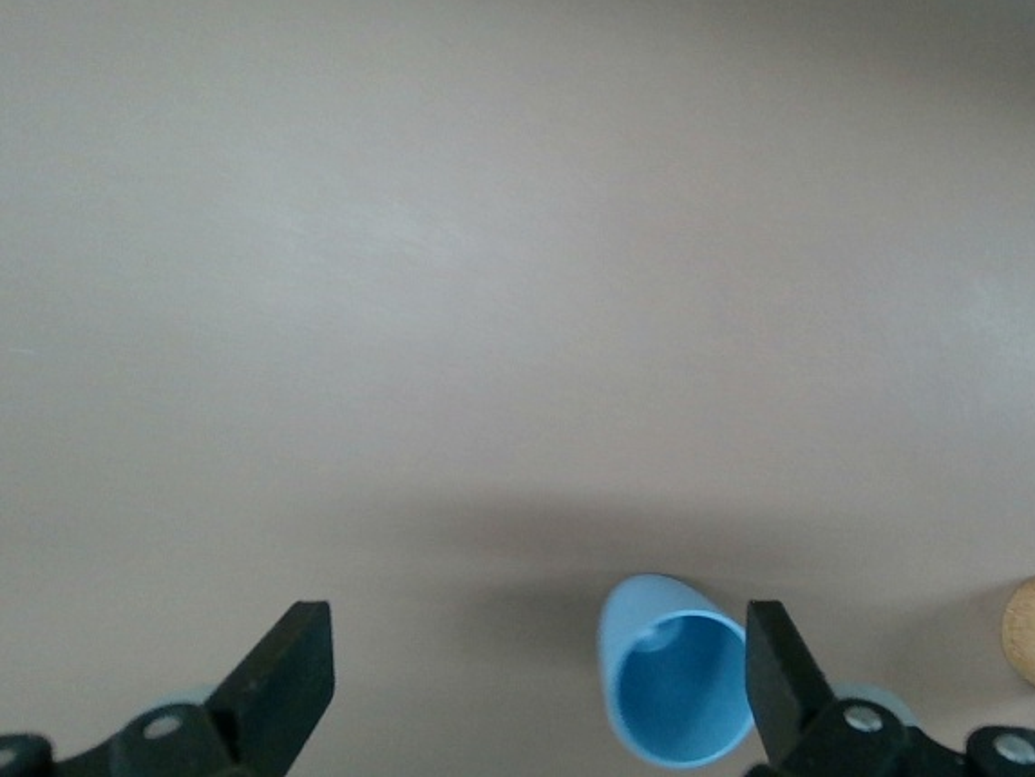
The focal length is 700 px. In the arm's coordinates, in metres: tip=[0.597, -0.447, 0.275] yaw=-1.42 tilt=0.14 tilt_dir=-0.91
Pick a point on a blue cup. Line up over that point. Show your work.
Blue cup: at (670, 645)
Spot straight below the gripper: (514, 441)
Gap right in the picture ≈ 0.091 m
Gap up in the picture ≈ -0.123 m
Picture right, in the arm's axes = (cos(yaw), sin(yaw)) = (cos(-1.42), sin(-1.42)) = (0.150, -0.989)
Picture up, in the arm's axes = (-sin(yaw), cos(yaw)) = (0.989, 0.150)
Move = gap right · picture right + gap up · picture up = 0.091 · (0.150, -0.989) + (-0.123) · (0.989, 0.150) = (-0.108, -0.108) m
Target = tip + move = (0.597, -0.447) + (-0.108, -0.108) = (0.489, -0.555) m
Distance to move = √((-0.108)² + (-0.108)²) = 0.153 m
Lined up already (within 0.02 m)? 0.153 ≥ 0.02, so no
